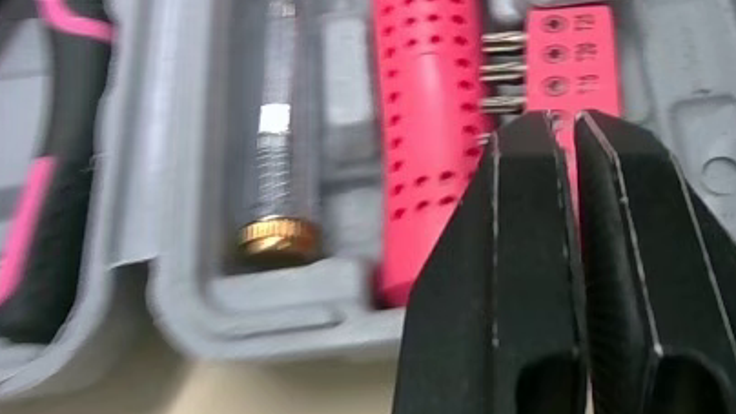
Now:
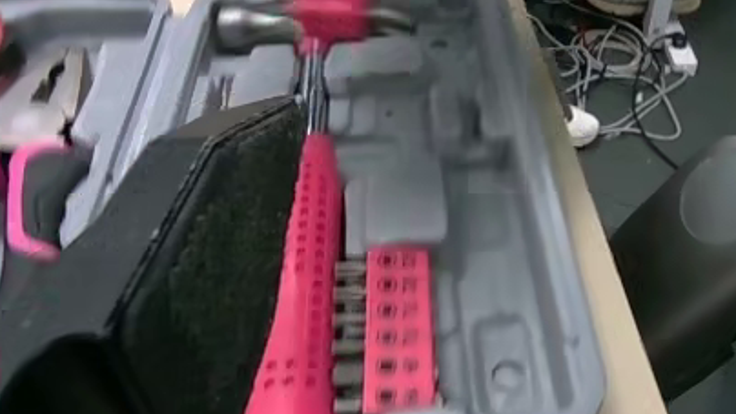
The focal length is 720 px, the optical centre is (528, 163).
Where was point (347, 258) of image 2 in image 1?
[497, 23]
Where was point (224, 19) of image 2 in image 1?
out of view
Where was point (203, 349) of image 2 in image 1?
on the gripper
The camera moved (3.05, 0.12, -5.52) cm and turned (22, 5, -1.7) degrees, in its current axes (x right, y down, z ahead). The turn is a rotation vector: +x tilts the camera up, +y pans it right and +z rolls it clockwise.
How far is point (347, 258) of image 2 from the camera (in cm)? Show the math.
Match in image 1: (497, 23)
Lens distortion: small
Without the rotation = (497, 23) rotated by (-22, -5, 1.7) degrees = (433, 301)
Parallax in x = 433 − 347 = 86 px
Pixels from centre = 433 − 528 = -95 px
Depth = (focal length × move right − pixels from centre × move ahead) / parallax = (720 × 3.05 − (-95) × (-5.52)) / 86 = (2196 − 524.4) / 86 = 1671.6 / 86 = 19.4 cm
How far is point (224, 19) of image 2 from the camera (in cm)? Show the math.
Match in image 1: out of view, so can't triangulate
Depth by eye ≈ 26.0 cm
